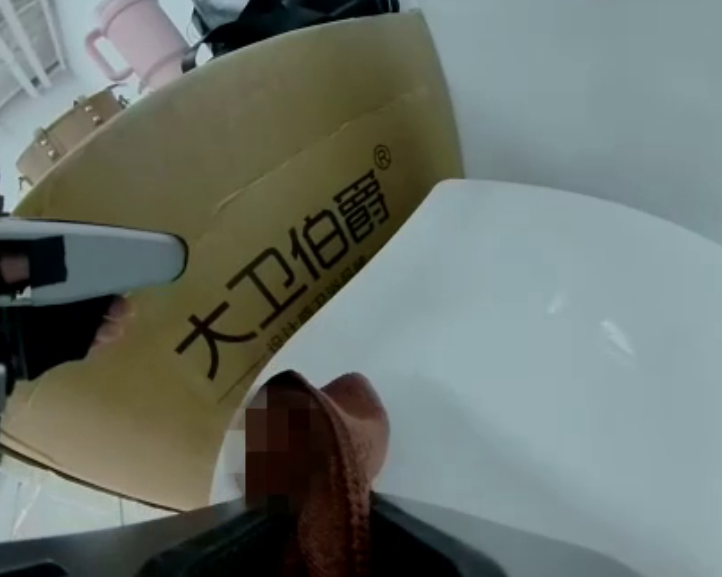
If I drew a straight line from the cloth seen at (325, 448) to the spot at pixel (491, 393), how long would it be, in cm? 11.3 cm
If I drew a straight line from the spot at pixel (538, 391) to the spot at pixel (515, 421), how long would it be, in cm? 2.3 cm
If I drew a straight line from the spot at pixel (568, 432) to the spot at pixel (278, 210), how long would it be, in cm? 31.8 cm
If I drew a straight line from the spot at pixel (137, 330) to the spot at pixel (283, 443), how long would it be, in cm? 23.1 cm
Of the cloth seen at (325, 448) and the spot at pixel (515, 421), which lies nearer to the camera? The cloth seen at (325, 448)
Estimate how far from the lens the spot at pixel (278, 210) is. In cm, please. 29.9 cm
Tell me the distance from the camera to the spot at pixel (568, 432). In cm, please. 11.6 cm
